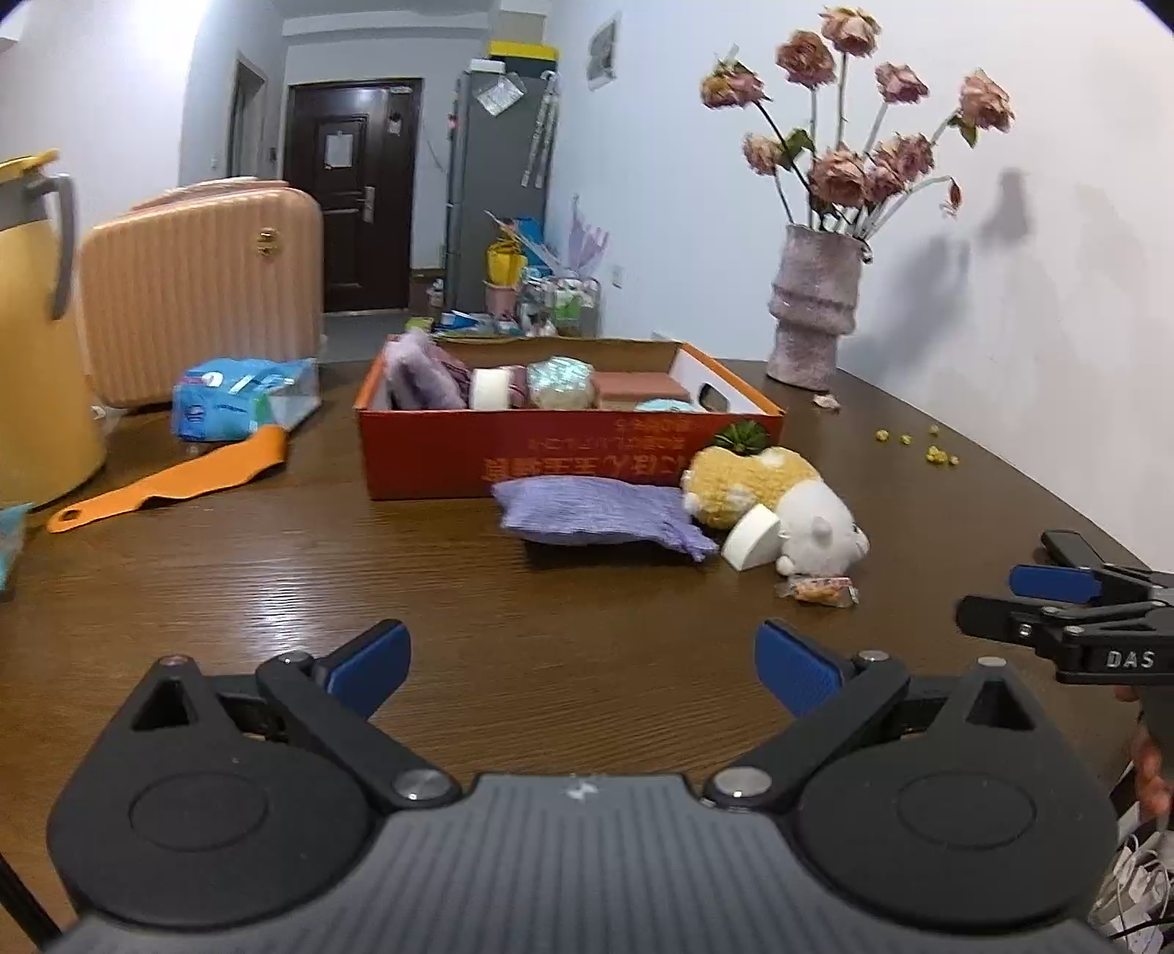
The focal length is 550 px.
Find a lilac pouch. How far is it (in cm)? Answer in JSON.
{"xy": [564, 511], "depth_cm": 33.2}
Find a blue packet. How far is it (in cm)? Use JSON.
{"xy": [221, 398], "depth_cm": 43.0}
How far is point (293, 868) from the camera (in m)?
0.040
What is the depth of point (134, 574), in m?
0.271
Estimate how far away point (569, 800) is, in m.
0.056
